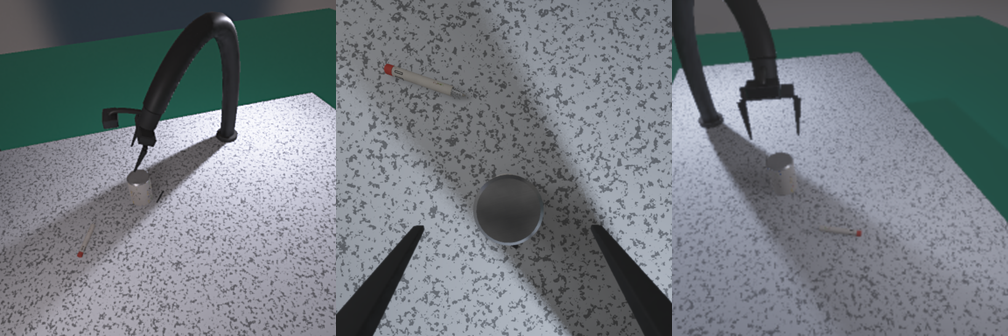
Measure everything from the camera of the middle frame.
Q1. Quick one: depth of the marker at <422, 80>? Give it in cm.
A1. 31.0

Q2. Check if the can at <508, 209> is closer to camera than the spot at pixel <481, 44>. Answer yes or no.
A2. yes

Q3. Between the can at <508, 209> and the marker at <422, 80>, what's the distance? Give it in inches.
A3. 9.3

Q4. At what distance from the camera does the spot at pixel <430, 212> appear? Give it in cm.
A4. 32.2

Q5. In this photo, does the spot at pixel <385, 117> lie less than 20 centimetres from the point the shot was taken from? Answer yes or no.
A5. no

